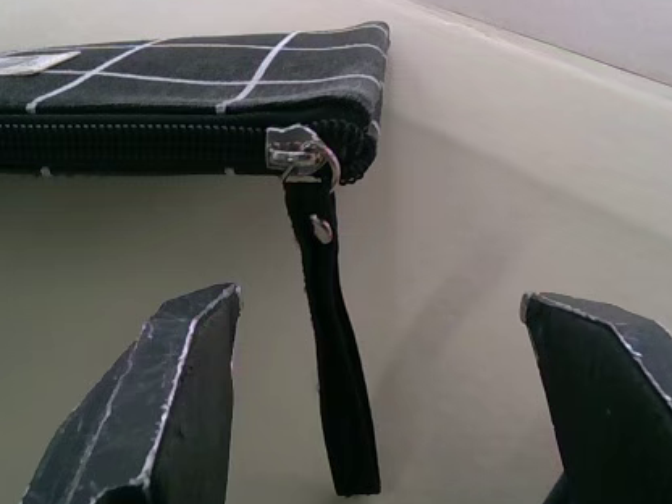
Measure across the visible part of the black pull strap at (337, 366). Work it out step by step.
Physical size ≈ 5.5 cm
Endpoints: (308, 183), (358, 492)
Size in pixels = √((358 - 308)² + (492 - 183)²) = 313 px
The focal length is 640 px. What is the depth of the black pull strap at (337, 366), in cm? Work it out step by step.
Depth = focal length · physical size / size in pixels = 640 · 5.5 / 313 = 11.2 cm
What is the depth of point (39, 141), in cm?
12.2
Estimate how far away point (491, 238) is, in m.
0.15
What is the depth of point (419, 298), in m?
0.14
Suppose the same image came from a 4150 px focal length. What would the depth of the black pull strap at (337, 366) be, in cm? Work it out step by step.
Depth = focal length · physical size / size in pixels = 4150 · 5.5 / 313 = 72.9 cm
